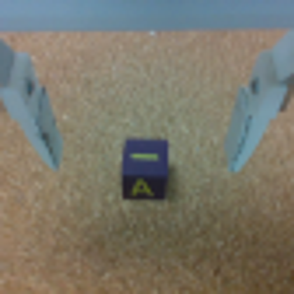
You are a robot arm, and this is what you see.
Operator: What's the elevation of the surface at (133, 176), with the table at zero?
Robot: ~1.3 inches
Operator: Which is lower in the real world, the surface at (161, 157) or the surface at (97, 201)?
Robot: The surface at (97, 201)
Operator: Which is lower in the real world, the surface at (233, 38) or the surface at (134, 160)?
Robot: The surface at (233, 38)
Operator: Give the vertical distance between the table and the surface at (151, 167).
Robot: ~1.3 inches
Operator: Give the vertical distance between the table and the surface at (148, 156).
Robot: ~1.3 inches
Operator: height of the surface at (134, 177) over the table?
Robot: ~1.2 inches
